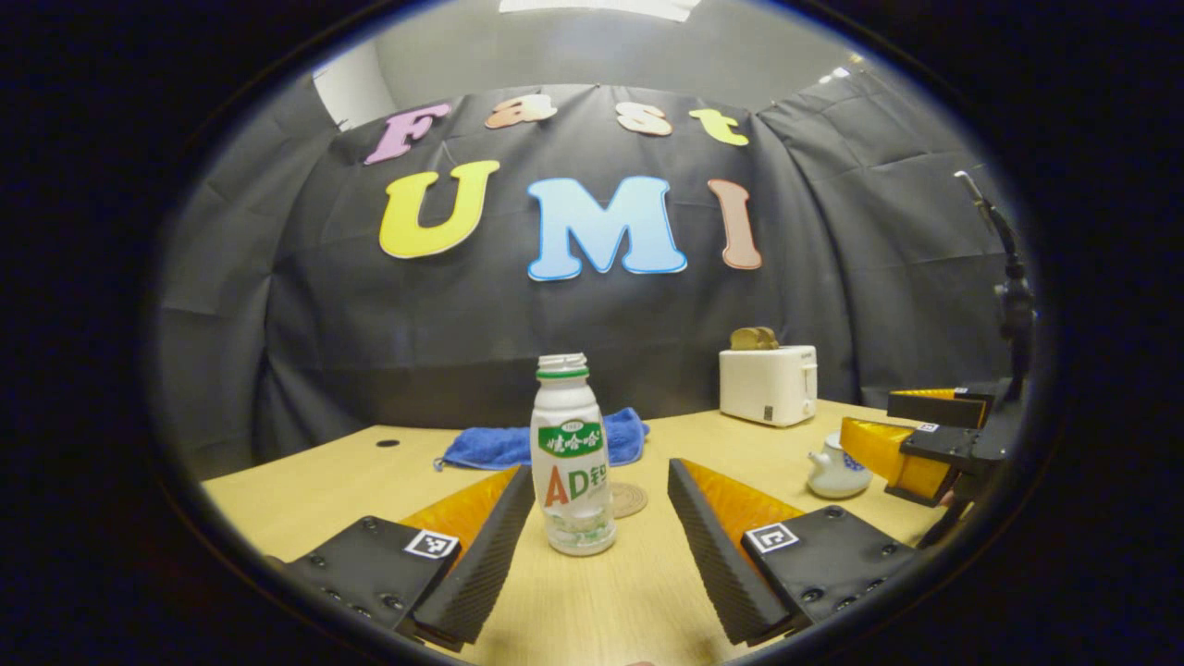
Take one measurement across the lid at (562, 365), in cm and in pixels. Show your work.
Physical span: about 3.5 cm
Edge pixels: (539, 367), (586, 364)
Apparent span = sqrt((586 - 539)^2 + (367 - 364)^2) = 47 px
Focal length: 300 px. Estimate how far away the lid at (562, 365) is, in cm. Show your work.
Depth = focal length * physical span / apparent span = 300 * 3.5 / 47 = 22.3 cm
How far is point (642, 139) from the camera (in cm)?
68.7
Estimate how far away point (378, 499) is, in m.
0.276
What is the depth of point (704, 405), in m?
0.674
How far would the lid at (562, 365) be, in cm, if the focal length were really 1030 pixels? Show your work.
Depth = focal length * physical span / apparent span = 1030 * 3.5 / 47 = 76.7 cm
